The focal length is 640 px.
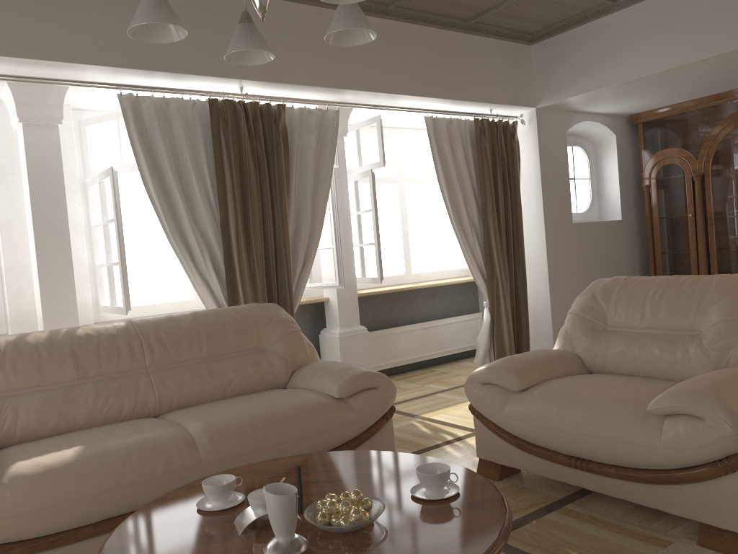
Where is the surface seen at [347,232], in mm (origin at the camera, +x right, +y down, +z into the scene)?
(-172, -359, 5173)

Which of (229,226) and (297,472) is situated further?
(229,226)

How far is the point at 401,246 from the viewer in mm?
6118

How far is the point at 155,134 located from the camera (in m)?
3.92

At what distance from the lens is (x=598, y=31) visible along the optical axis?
204 inches

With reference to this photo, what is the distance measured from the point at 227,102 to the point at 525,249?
3142 mm

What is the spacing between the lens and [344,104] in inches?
183

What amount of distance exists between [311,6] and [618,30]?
8.03ft

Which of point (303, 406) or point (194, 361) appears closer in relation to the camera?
point (303, 406)

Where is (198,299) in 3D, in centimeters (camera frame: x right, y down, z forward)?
(-131, 17, 492)

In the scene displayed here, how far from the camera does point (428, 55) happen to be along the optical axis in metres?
5.00

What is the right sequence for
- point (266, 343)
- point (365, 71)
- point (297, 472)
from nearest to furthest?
point (297, 472) → point (266, 343) → point (365, 71)

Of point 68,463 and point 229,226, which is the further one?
point 229,226

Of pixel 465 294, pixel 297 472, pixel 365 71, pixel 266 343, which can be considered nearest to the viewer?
pixel 297 472

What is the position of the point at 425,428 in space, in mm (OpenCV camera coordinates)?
(358, 955, 4041)

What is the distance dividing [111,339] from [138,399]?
331 mm

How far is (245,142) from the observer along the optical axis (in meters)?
4.16

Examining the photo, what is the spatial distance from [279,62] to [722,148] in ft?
13.7

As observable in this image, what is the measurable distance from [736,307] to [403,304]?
3.51 metres

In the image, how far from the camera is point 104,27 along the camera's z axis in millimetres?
3588

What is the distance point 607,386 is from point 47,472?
2.23 meters

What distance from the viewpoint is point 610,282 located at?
329cm

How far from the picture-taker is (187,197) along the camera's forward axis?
4.08m
